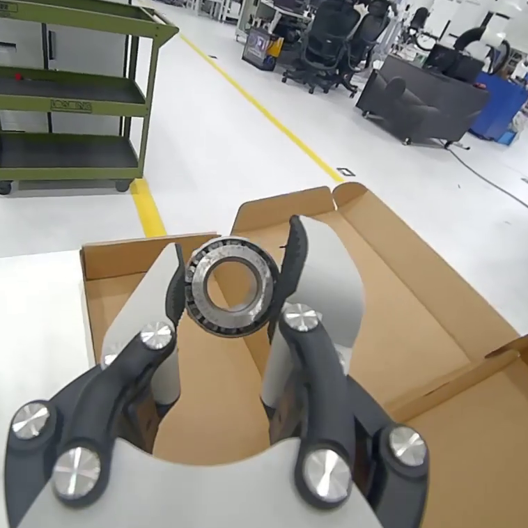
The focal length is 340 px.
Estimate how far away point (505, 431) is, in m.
0.276
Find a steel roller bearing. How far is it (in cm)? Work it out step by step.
Position in the image: (235, 321)
Edge pixels: (225, 336), (236, 237)
Size in pixels = sqrt((236 - 225)^2 + (336 - 237)^2) = 100 px
Physical size: about 3.5 cm
Distance from the camera = focal length * physical size / size in pixels = 340 * 3.5 / 100 = 11.9 cm
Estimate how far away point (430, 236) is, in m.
2.039
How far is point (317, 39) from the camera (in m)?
3.395
